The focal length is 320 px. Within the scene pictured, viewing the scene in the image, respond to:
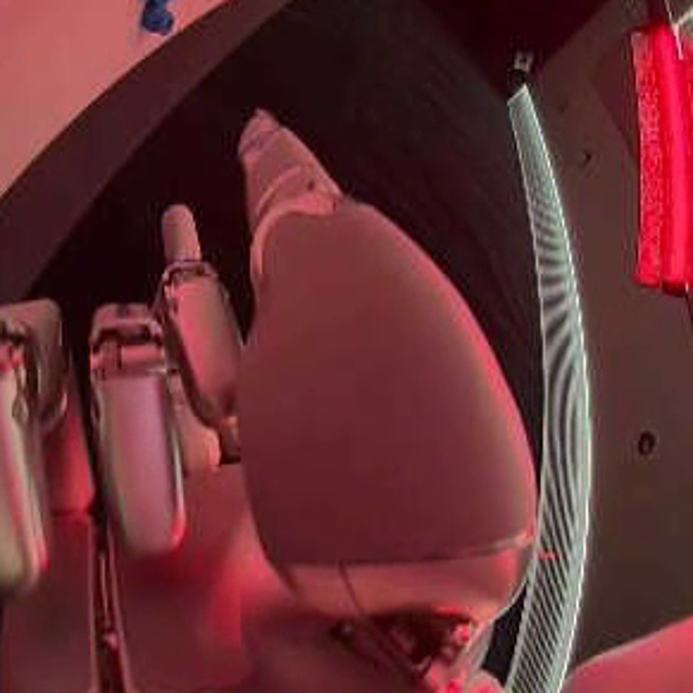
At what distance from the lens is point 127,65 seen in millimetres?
167

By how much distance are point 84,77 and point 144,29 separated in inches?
2.59

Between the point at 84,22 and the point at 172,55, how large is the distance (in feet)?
0.551

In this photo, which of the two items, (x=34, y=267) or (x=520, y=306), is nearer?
(x=34, y=267)

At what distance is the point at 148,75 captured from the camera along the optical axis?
214 millimetres

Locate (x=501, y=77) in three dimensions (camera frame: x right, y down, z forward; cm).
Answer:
(148.1, -178.0, 228.0)

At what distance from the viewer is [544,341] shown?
1451 mm

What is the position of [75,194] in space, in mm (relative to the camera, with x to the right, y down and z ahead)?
(-245, -105, 204)

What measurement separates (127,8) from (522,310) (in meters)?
1.676

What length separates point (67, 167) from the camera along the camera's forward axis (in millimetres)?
171

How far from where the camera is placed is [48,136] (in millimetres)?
126

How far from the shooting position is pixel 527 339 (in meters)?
1.443

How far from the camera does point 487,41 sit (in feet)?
6.885

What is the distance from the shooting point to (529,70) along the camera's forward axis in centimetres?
217.1

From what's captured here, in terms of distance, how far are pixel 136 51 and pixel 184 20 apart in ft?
0.240

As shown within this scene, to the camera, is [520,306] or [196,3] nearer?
[196,3]

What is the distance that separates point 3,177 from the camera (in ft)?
0.332

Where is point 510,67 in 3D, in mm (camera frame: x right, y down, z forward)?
(1557, -1815, 2204)

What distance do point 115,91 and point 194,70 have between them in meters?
0.180

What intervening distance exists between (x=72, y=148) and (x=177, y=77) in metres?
0.178
